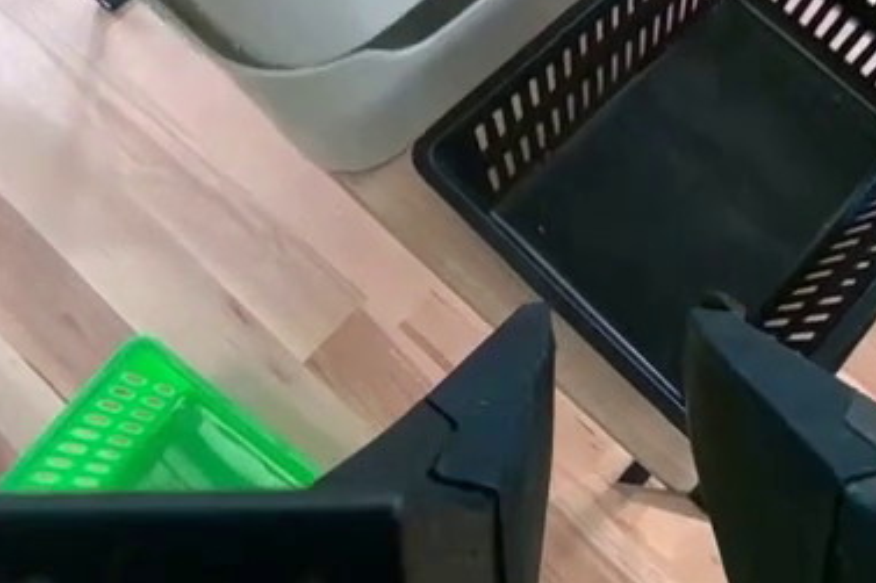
**Question:** Lateral offset direction of the small green basket seen at column 152, row 433 relative to the TCP: left or right? Answer in a sentence.
**Answer:** The side of the gripper that the small green basket seen at column 152, row 433 is on is the left.

**Question:** Lateral offset direction of the black basket seen at column 735, row 135 relative to the TCP: left or right? Answer in a sentence.
**Answer:** The side of the gripper that the black basket seen at column 735, row 135 is on is the right.

**Question:** From the tips of the fingers, how far forward along the approach axis is the small green basket seen at column 152, row 433 (millimeters)? Answer in a sentence.
**Answer:** The gripper's remaining advance to be level with the small green basket seen at column 152, row 433 is 199 millimetres.

